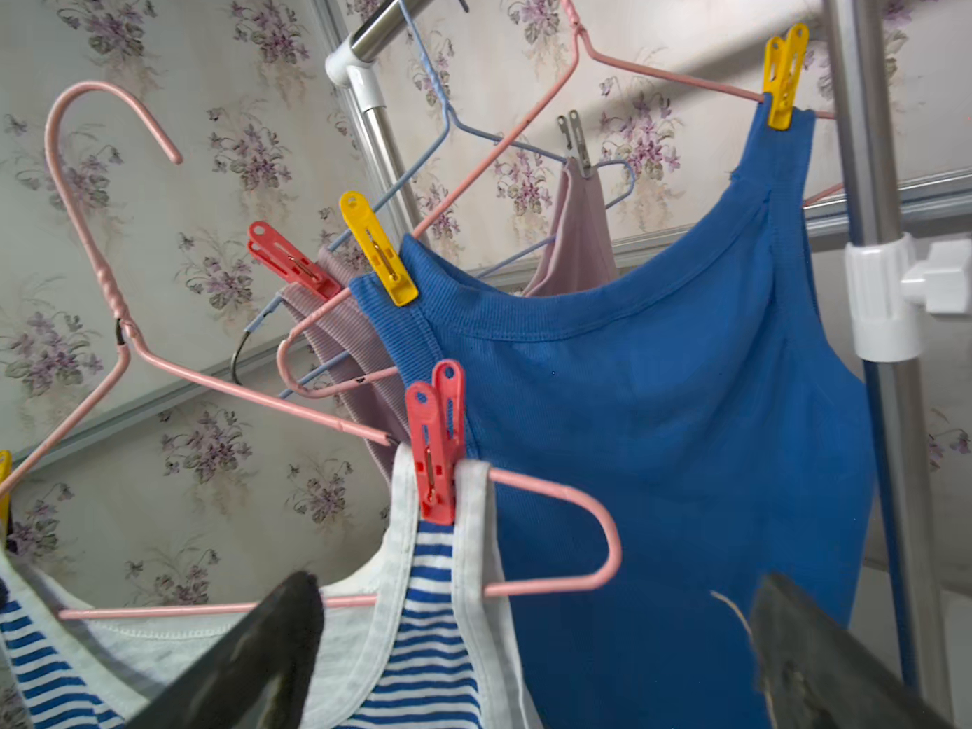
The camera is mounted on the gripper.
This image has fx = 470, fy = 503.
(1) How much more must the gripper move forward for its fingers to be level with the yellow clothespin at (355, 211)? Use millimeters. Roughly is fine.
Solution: 169 mm
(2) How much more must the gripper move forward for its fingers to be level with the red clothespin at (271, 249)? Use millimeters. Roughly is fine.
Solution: 199 mm
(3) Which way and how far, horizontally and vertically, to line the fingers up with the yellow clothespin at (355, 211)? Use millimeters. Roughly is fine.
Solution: 88 mm left; 33 mm up
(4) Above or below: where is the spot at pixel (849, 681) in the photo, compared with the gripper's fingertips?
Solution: below
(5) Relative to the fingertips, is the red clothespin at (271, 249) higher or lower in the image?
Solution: higher
